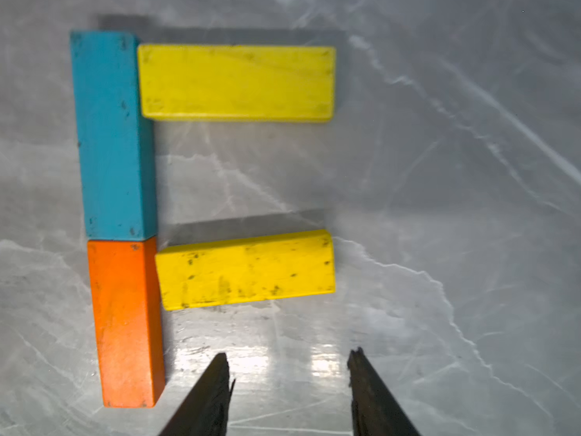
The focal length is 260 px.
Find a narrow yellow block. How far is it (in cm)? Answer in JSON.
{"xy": [253, 269], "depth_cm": 13.7}
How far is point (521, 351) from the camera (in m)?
0.162
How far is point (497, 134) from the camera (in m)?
0.142
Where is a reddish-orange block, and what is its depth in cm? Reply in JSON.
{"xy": [125, 287], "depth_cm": 13.8}
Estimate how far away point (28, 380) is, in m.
0.161
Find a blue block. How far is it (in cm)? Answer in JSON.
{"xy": [114, 132], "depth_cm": 12.5}
